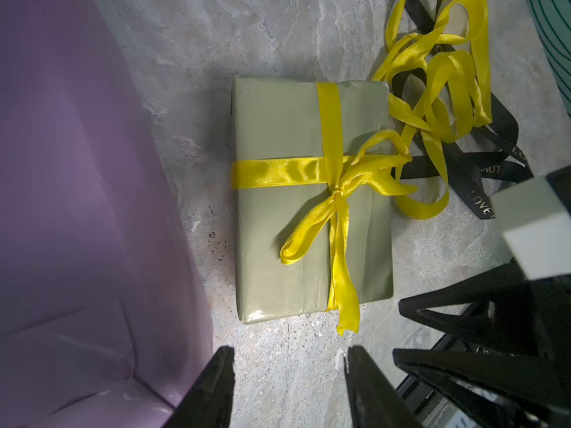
Q: What is the distance between the camera and the olive-green box at x=284, y=222?
A: about 7 inches
Q: Taking depth into account, what's the distance between the point at x=493, y=54 and the table at x=267, y=44?
A: about 13 inches
Q: Compare the point at x=418, y=126 with the point at x=181, y=103: which one is closer to the camera?
A: the point at x=181, y=103
Q: The point at x=340, y=271 closer than the point at x=309, y=48? Reply YES or NO.
A: YES
Q: Tell me how far it is between the point at x=309, y=48 and the olive-green box at x=284, y=222.
A: about 7 inches
Q: Is the point at x=493, y=54 less than 7 inches from the camera? Reply YES or NO.
A: NO
Q: For this image, is the point at x=409, y=118 less than 4 inches away from the camera? Reply YES or NO.
A: NO
